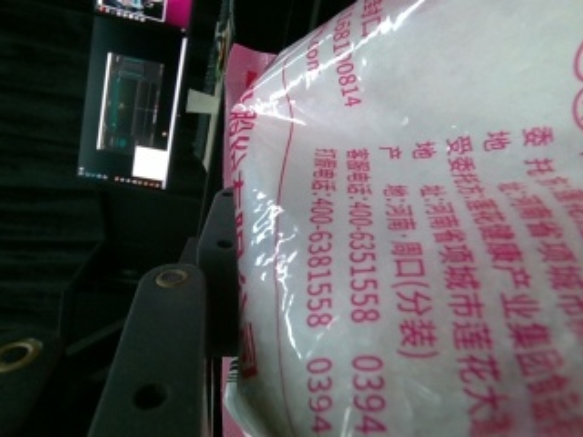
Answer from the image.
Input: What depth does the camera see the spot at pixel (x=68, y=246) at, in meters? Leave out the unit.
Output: 1.993
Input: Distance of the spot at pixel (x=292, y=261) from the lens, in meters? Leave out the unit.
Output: 0.079
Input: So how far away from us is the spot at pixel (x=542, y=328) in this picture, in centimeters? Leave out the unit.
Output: 6.5
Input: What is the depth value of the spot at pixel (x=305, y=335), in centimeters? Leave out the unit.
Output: 7.0
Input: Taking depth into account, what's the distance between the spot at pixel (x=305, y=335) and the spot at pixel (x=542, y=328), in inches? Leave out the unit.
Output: 1.5
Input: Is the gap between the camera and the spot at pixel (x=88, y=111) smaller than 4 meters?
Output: yes
